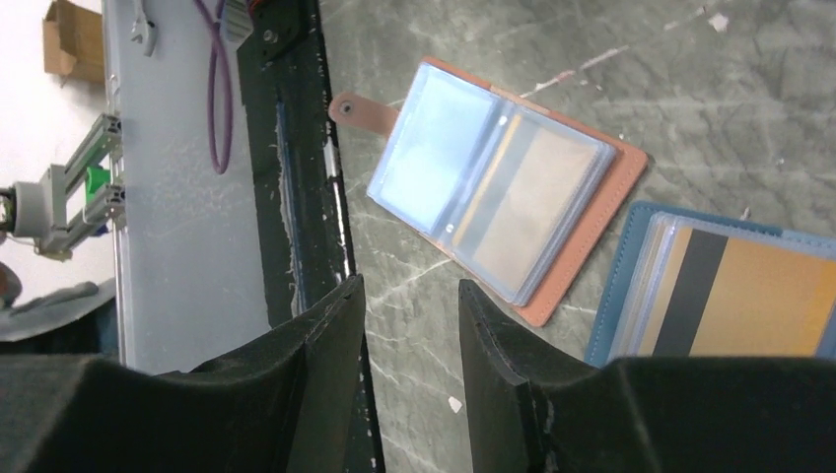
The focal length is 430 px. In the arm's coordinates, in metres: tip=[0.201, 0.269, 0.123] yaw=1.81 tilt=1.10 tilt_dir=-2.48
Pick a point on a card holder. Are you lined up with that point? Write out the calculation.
Card holder: pixel (493, 187)
Going straight down, the gripper lands at: (534, 280)
Gap right in the image ~ -0.023 m
Gap up in the image ~ 0.052 m
Image right, in the arm's axes = (cos(yaw), sin(yaw)) = (cos(1.81), sin(1.81)) = (-0.237, 0.972)
Image up, in the arm's axes = (-sin(yaw), cos(yaw)) = (-0.972, -0.237)
Move = gap right * image right + gap up * image up = -0.023 * (-0.237, 0.972) + 0.052 * (-0.972, -0.237) = (-0.045, -0.035) m
Target = tip + move = (0.201, 0.269) + (-0.045, -0.035) = (0.156, 0.234) m
Length of the move = sqrt((-0.045)**2 + (-0.035)**2) = 0.057 m
Lined up (within 0.02 m)? 0.057 >= 0.02, so no
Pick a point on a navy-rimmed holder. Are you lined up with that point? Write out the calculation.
Navy-rimmed holder: pixel (730, 296)
Going straight down, the gripper lands at: (534, 280)
Gap right in the image ~ 0.085 m
Gap up in the image ~ -0.004 m
Image right, in the arm's axes = (cos(yaw), sin(yaw)) = (cos(1.81), sin(1.81)) = (-0.237, 0.972)
Image up, in the arm's axes = (-sin(yaw), cos(yaw)) = (-0.972, -0.237)
Move = gap right * image right + gap up * image up = 0.085 * (-0.237, 0.972) + (-0.004) * (-0.972, -0.237) = (-0.016, 0.084) m
Target = tip + move = (0.201, 0.269) + (-0.016, 0.084) = (0.185, 0.353) m
Length of the move = sqrt((-0.016)**2 + 0.084**2) = 0.086 m
Lined up (within 0.02 m)? 0.086 >= 0.02, so no
